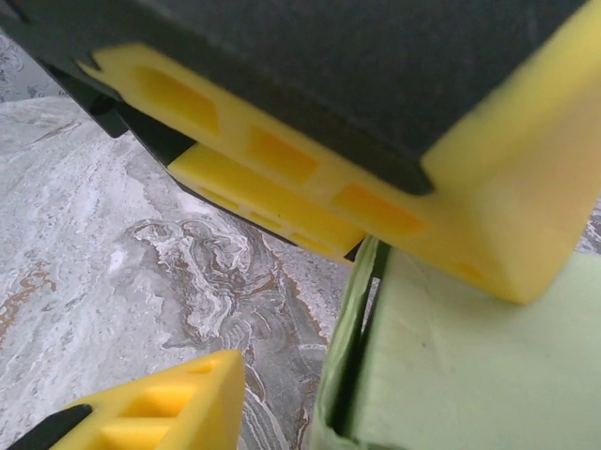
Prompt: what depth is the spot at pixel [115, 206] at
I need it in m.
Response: 0.241m

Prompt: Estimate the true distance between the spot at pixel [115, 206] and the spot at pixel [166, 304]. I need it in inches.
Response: 3.9in

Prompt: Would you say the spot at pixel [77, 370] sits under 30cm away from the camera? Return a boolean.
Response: true

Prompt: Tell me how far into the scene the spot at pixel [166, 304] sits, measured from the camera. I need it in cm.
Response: 17.6cm

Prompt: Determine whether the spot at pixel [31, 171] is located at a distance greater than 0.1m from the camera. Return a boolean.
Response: true

